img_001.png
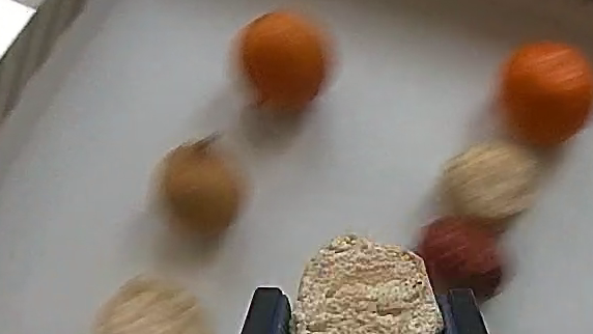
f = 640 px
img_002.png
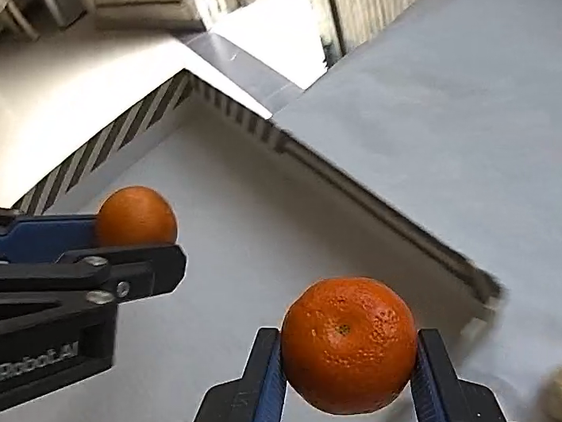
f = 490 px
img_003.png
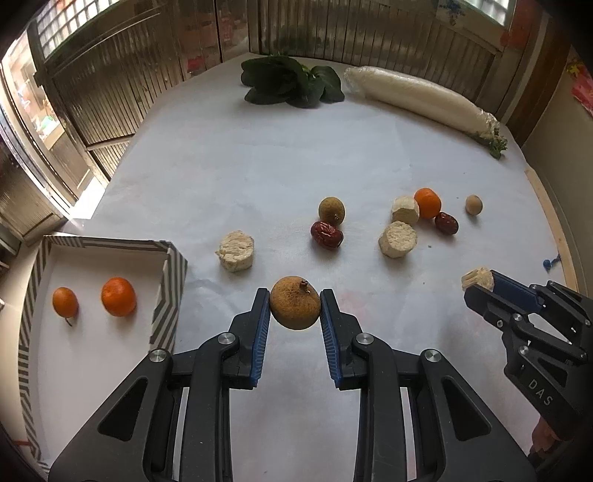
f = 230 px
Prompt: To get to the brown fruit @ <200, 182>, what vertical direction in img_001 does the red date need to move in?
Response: up

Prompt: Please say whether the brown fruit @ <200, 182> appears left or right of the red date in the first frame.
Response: left

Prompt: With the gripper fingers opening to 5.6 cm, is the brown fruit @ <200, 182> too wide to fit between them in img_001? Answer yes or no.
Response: no

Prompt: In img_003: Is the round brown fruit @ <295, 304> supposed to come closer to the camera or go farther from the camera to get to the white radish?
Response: farther

